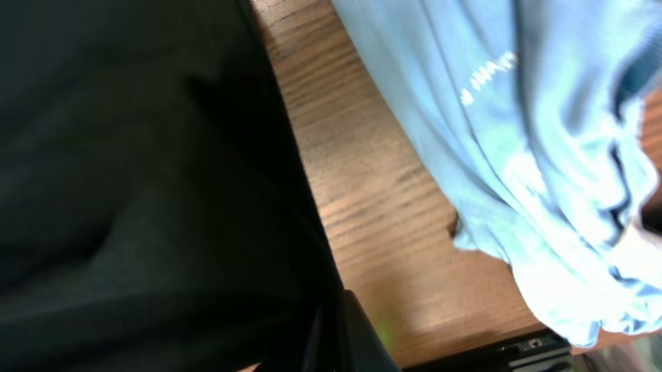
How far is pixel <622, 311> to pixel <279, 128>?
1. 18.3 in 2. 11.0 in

2

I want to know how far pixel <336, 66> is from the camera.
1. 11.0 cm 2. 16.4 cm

2

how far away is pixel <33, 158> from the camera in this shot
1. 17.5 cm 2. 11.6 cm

1

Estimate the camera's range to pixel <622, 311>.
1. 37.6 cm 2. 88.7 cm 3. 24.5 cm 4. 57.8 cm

3

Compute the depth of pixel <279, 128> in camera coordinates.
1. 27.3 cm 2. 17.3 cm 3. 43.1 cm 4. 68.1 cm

2

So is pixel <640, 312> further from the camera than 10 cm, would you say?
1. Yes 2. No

1

